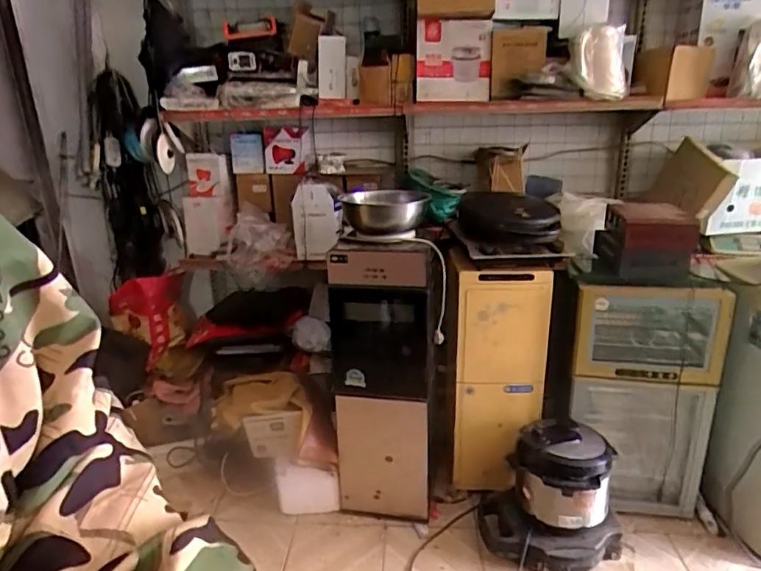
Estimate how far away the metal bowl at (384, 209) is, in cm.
155.8
